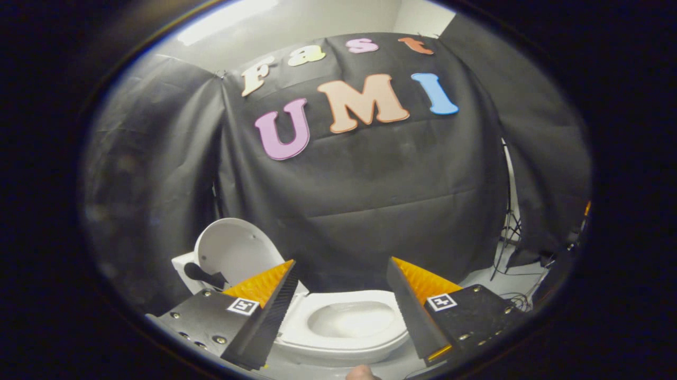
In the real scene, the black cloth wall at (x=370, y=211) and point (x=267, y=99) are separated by 86.8 cm, point to point.
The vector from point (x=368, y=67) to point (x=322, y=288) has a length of 132.9 cm.
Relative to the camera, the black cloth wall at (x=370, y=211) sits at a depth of 70.3 cm.
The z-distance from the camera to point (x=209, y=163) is 68.6 cm.
